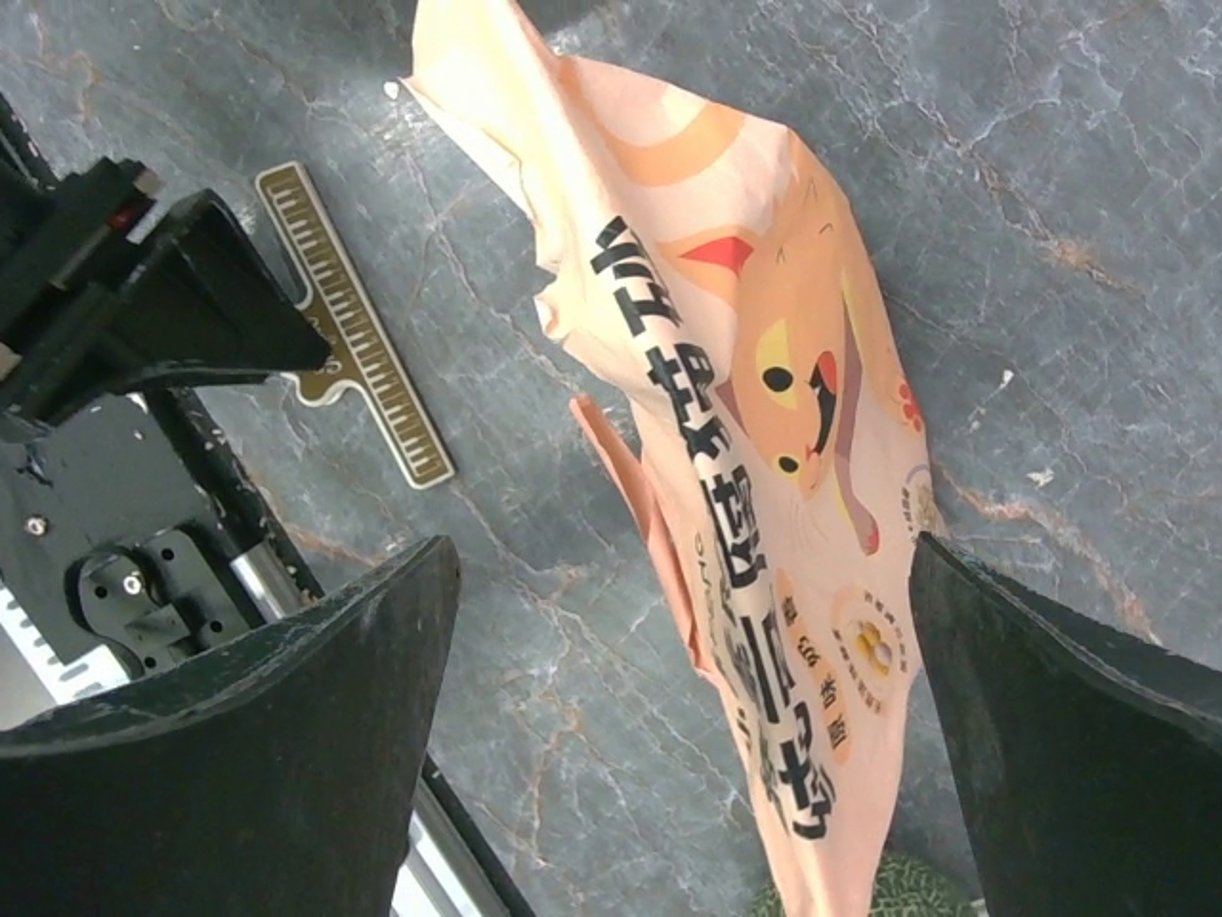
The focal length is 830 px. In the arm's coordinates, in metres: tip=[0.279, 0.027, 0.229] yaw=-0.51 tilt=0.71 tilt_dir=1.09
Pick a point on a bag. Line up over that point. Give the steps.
Bag: at (711, 300)
Going straight down, the gripper lands at: (689, 500)
Offset right in the picture ~ 0.006 m
Offset up in the picture ~ 0.047 m
Picture right, in the arm's axes = (cos(yaw), sin(yaw)) = (cos(-0.51), sin(-0.51)) = (0.873, -0.488)
Picture up, in the arm's axes = (-sin(yaw), cos(yaw)) = (0.488, 0.873)
Move = offset right * picture right + offset up * picture up = 0.006 * (0.873, -0.488) + 0.047 * (0.488, 0.873) = (0.028, 0.038) m
New position = tip + move = (0.279, 0.027) + (0.028, 0.038) = (0.307, 0.065) m
Distance to move = sqrt(0.028**2 + 0.038**2) = 0.047 m
Lined up to begin with (within 0.02 m)? 0.047 >= 0.02, so no
